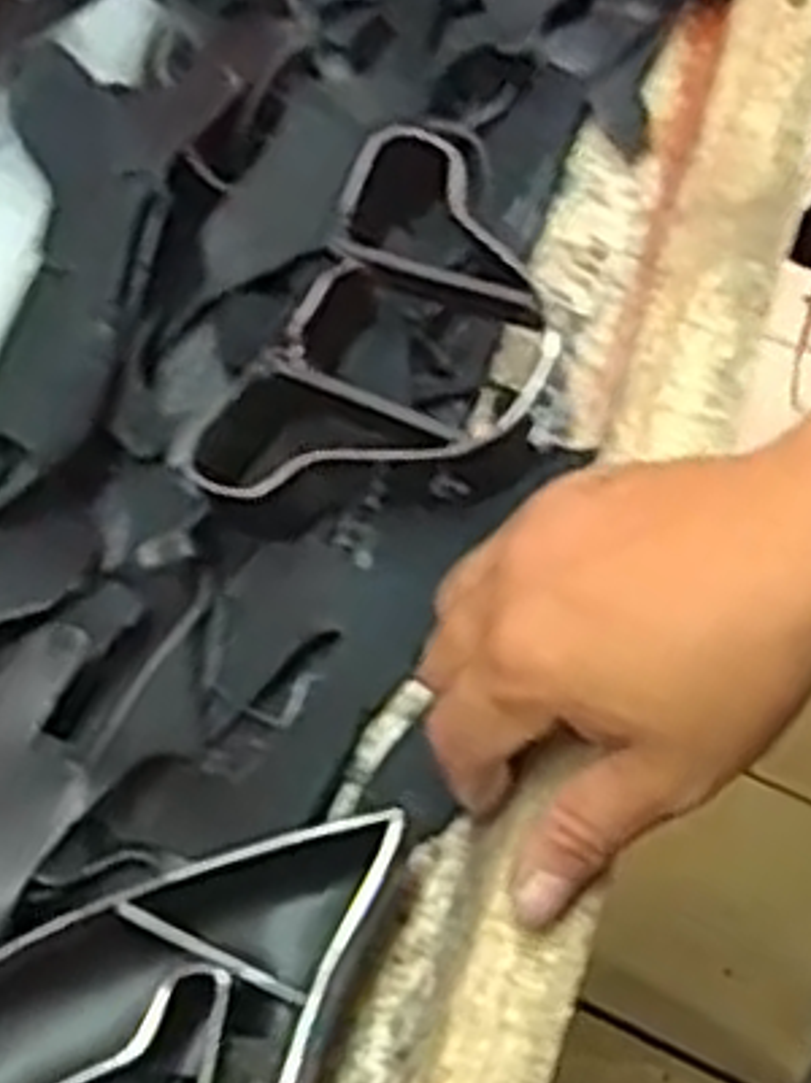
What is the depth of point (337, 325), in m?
0.49
